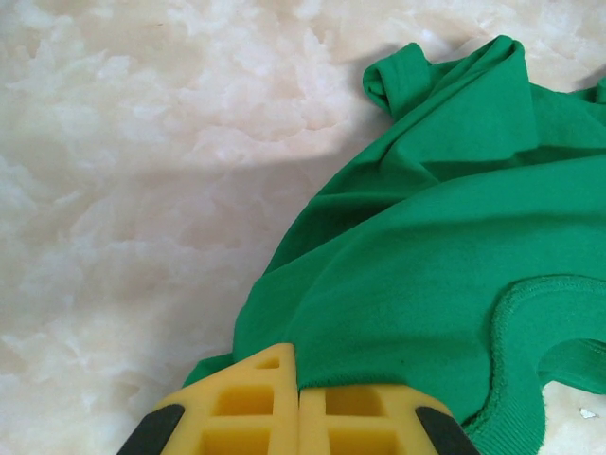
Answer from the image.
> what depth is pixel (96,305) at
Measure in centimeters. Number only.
19.4
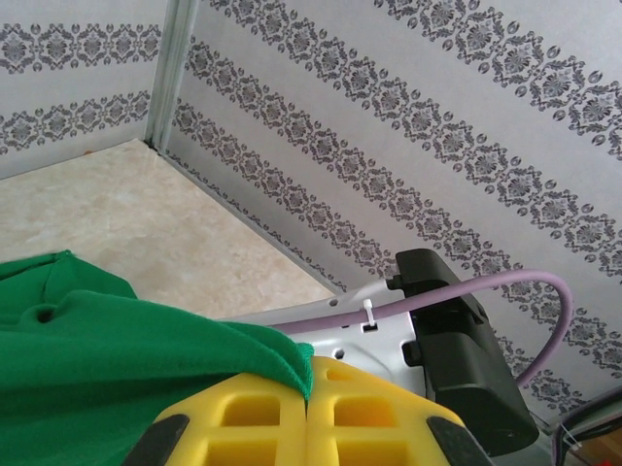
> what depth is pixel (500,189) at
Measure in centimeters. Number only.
58.0
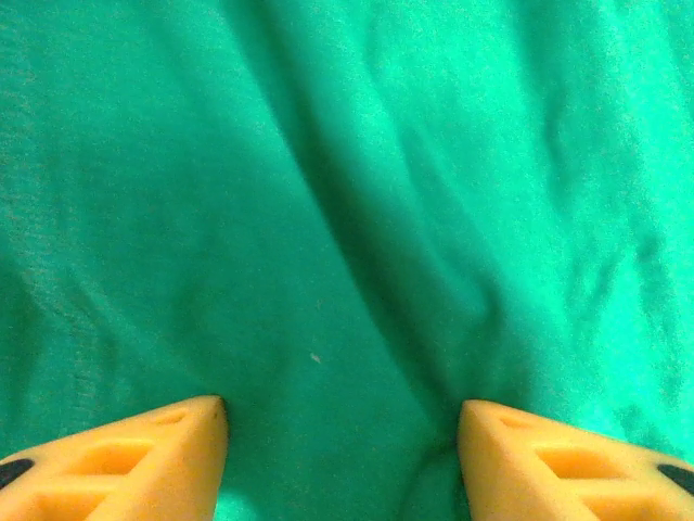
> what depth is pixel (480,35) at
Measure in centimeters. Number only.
8.8
